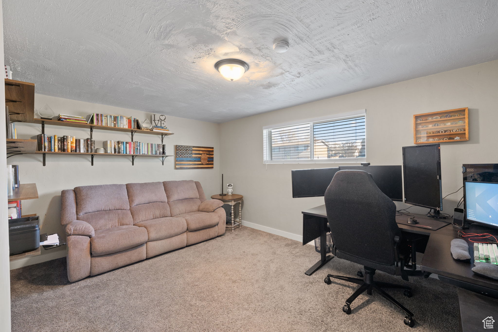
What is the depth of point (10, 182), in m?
2.199
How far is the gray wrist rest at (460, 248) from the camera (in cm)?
130.5
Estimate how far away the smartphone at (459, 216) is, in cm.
195.4
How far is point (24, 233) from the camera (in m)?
1.473
